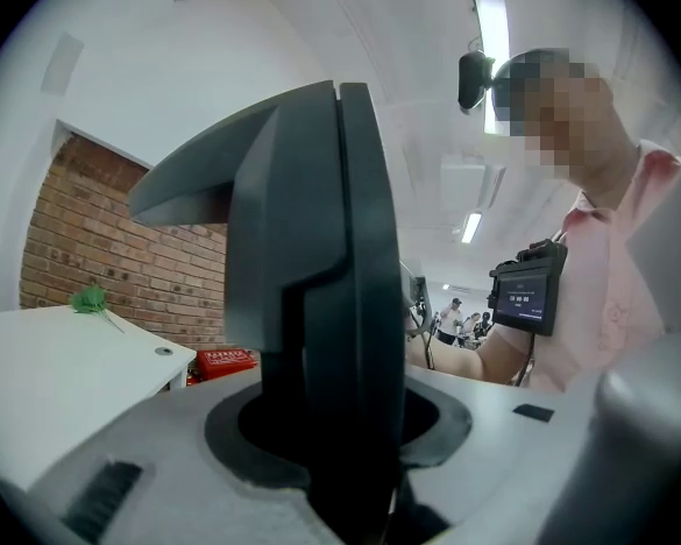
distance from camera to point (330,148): 6.0 cm
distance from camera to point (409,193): 275.7 cm
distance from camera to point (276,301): 6.0 cm
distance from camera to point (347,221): 5.6 cm
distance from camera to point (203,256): 85.9 cm
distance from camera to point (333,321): 5.4 cm
